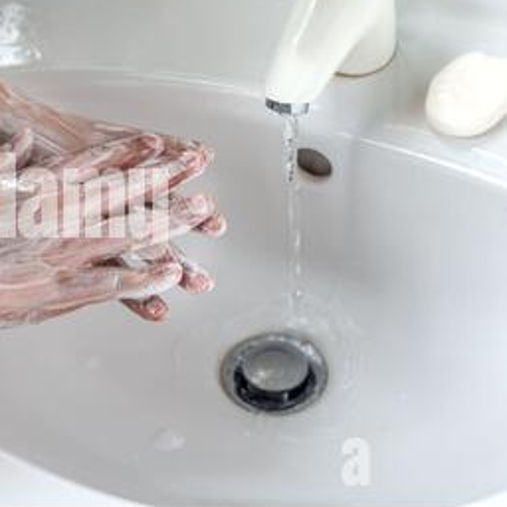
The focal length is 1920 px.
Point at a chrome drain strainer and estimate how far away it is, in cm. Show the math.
Position in the image: (274, 373)
Opposite edges: (222, 375), (325, 373)
Size in the image = √((325 - 222)² + (375 - 373)²) = 103 px
True size ≈ 6.4 cm
Depth = focal length · true size / size in the image = 1920 · 6.4 / 103 = 119.3 cm
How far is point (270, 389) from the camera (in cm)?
118.5
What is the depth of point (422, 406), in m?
1.132
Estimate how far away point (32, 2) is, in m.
1.244
